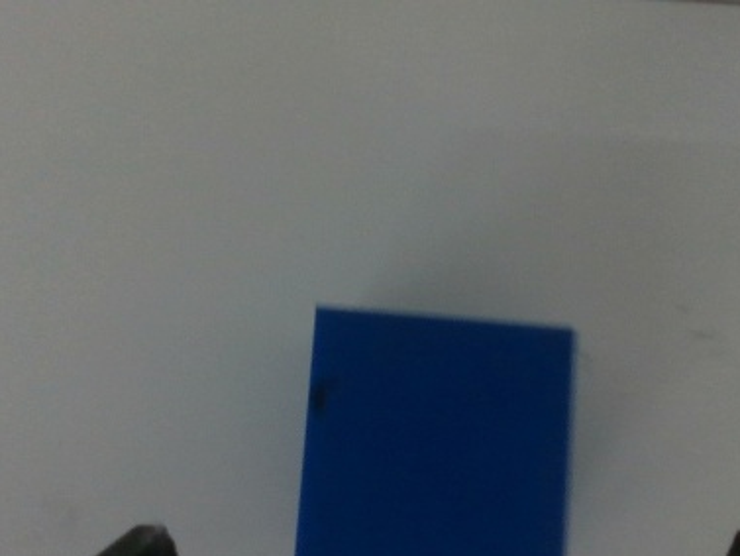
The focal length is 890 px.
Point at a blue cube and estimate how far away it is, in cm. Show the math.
Pixel: (436, 439)
Endpoints: (304, 442), (567, 464)
Apparent span = sqrt((567 - 304)^2 + (464 - 442)^2) = 264 px
Actual span ≈ 5.0 cm
Distance from the camera = focal length * actual span / apparent span = 890 * 5.0 / 264 = 16.9 cm
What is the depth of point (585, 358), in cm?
21.8
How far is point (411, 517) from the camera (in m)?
0.163
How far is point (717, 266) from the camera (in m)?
0.220
